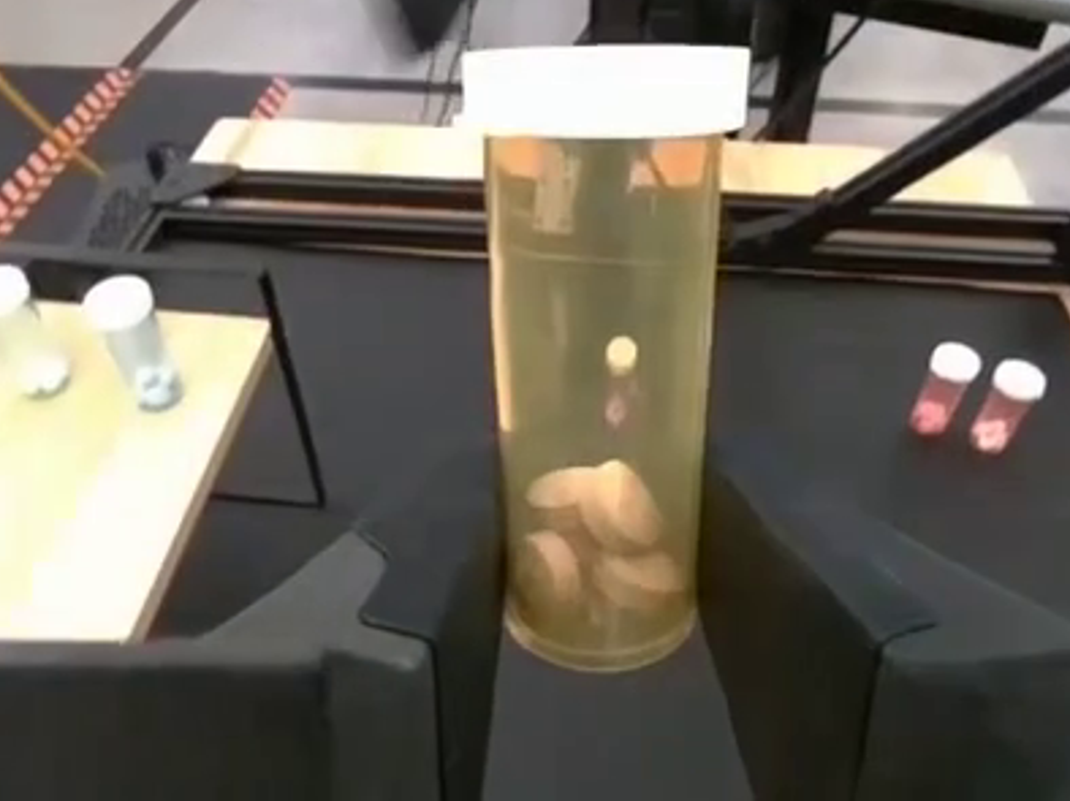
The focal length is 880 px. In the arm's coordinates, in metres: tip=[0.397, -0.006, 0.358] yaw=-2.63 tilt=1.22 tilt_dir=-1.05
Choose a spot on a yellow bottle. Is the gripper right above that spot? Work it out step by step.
Yellow bottle: pixel (606, 367)
Spot straight below the gripper: (598, 473)
Error right in the picture ≈ -0.001 m
Error up in the picture ≈ -0.008 m, after correcting for the viewing angle (in raw pixels, the point is above the landing spot)
Picture right, in the arm's axes = (cos(yaw), sin(yaw)) = (cos(-2.63), sin(-2.63)) = (-0.872, -0.490)
Picture up, in the arm's axes = (-sin(yaw), cos(yaw)) = (0.490, -0.872)
Move = error right × picture right + error up × picture up = -0.001 × (-0.872, -0.490) + (-0.008) × (0.490, -0.872) = (-0.003, 0.007) m
Target = tip + move = (0.397, -0.006) + (-0.003, 0.007) = (0.394, 0.001) m
Length of the move = √((-0.003)² + 0.007²) = 0.008 m
Lined up (within 0.02 m)? 0.008 < 0.02, so yes
